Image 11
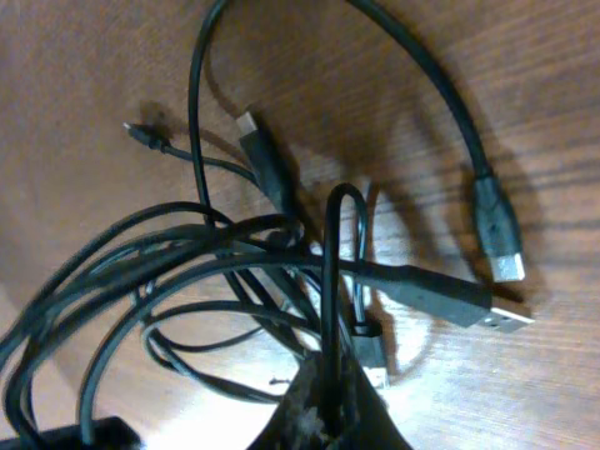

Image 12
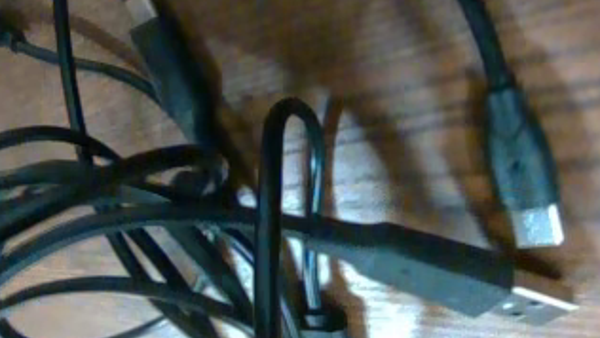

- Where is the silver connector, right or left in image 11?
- right
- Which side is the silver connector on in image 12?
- right
